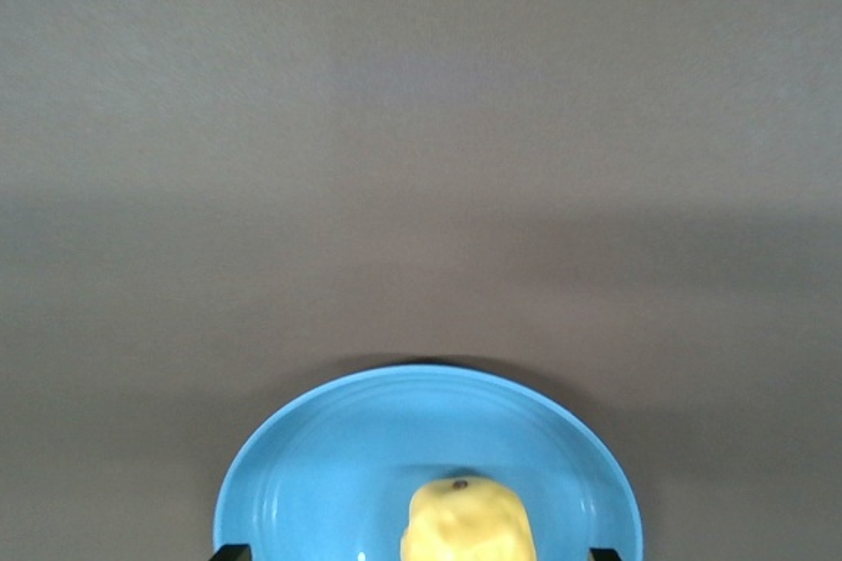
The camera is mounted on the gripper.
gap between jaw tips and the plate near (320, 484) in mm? 120
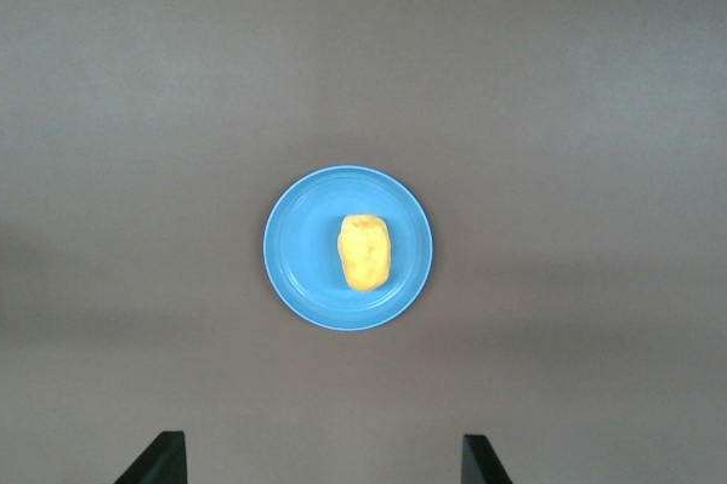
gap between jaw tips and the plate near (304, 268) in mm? 422
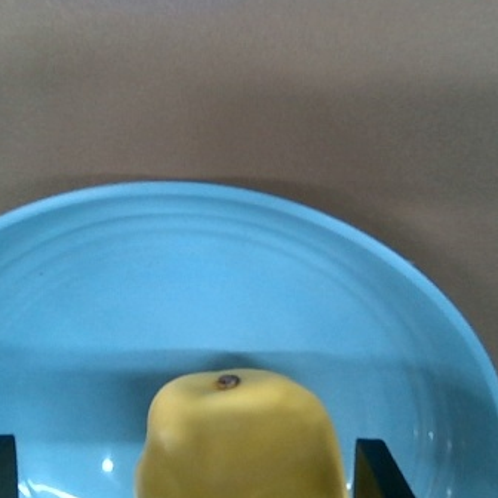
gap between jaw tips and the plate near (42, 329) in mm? 58
